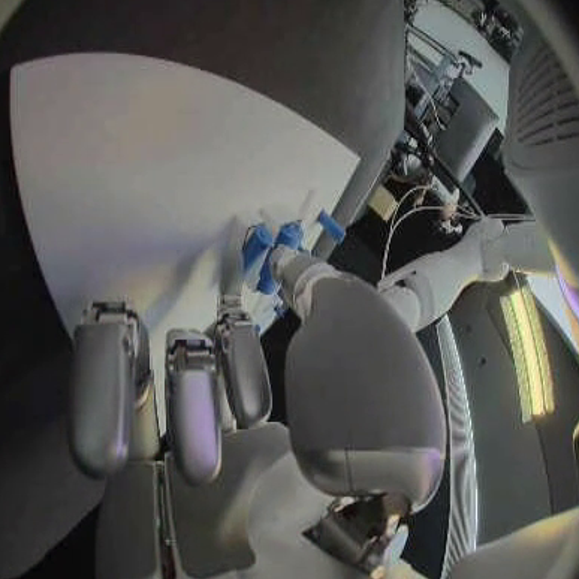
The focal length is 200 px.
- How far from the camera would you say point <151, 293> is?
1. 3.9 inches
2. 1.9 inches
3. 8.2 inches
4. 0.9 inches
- 1
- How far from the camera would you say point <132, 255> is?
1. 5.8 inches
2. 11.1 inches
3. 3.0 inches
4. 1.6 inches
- 3
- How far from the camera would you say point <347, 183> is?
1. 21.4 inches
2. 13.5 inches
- 2
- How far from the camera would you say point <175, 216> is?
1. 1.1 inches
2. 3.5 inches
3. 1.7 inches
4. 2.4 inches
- 2
